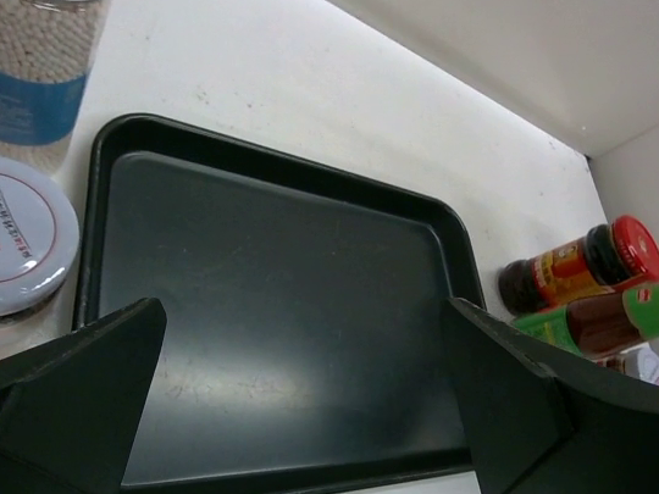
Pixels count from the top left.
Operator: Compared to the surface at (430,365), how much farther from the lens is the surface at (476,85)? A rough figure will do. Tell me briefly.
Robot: Looks like 295mm.
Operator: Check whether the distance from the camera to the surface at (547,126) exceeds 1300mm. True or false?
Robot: false
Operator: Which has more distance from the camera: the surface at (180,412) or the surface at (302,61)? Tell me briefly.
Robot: The surface at (302,61) is deeper.
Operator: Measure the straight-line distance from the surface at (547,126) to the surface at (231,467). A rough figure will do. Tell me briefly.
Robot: Roughly 732mm in a straight line.
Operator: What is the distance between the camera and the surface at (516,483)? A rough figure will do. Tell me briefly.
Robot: It's 95mm away.
